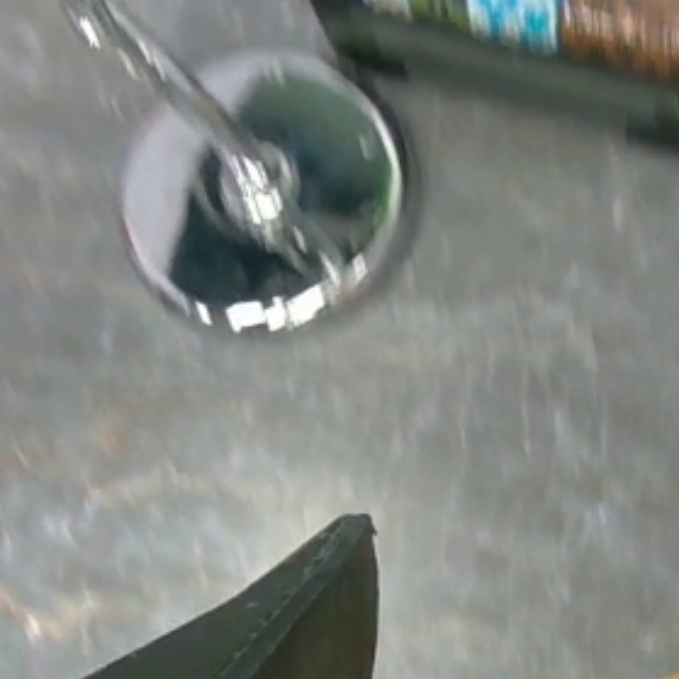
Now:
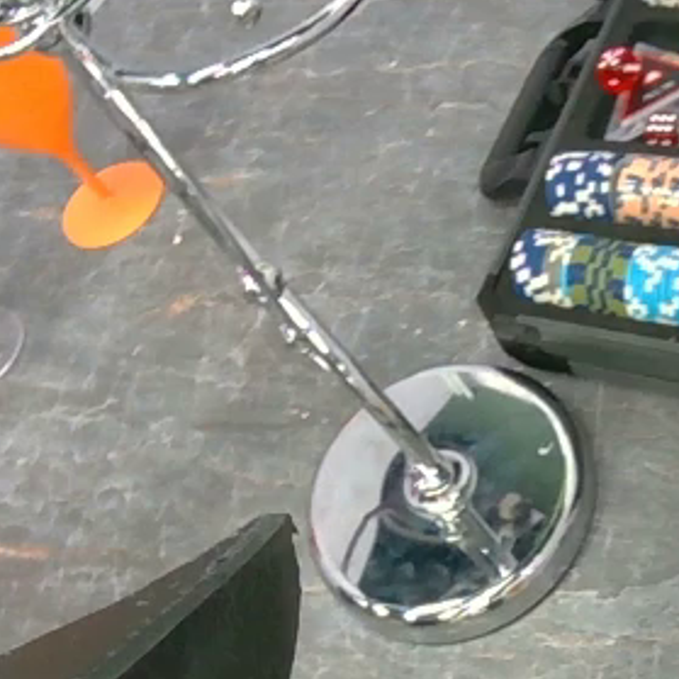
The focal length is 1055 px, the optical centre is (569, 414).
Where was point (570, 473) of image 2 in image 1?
[396, 176]
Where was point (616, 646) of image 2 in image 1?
[451, 356]
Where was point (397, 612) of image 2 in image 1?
[224, 319]
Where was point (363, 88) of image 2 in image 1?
out of view
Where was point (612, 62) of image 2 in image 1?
out of view
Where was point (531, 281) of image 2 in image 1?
out of view
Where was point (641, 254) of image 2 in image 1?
out of view
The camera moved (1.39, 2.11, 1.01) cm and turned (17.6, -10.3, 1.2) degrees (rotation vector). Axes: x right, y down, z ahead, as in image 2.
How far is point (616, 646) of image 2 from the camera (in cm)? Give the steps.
Match in image 1: (451, 356)
Lens distortion: small
Without the rotation = (451, 356) rotated by (-17.6, 10.3, -1.2) degrees = (644, 687)
Disparity in y = 687 − 646 = 41 px
Pixels from centre = 687 − 414 = 273 px
Depth = (focal length × move down − pixels from centre × move ahead) / disparity = (1055 × 2.11 − 273 × 1.01) / 41 = (2226.05 − 275.73) / 41 = 1950.32 / 41 = 47.6 cm
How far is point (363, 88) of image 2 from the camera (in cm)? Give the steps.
Match in image 1: out of view, so can't triangulate
Depth ≈ 70.6 cm
